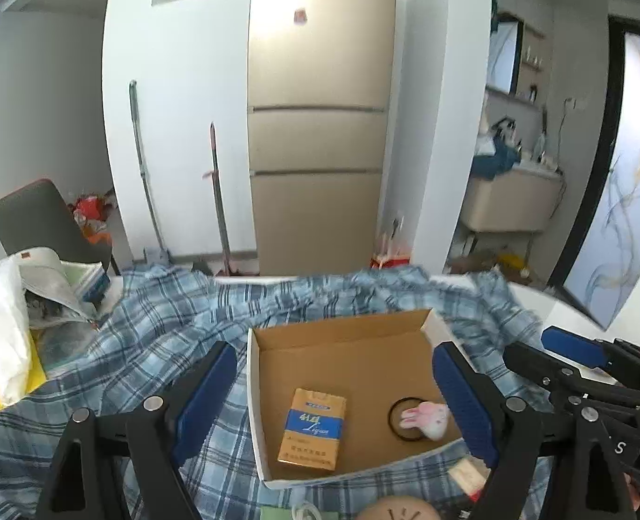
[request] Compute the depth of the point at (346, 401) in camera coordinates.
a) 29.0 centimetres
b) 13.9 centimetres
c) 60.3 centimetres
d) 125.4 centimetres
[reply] a)
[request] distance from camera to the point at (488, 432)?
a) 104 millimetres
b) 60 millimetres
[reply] b)
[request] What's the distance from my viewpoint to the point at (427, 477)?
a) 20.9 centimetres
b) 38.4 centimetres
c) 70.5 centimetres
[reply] a)
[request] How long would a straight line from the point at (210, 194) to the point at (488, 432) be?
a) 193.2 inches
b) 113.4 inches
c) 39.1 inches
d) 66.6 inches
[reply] d)
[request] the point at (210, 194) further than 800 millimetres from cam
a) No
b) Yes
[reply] b)
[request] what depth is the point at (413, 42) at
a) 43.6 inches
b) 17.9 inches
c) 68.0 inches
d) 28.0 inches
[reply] a)
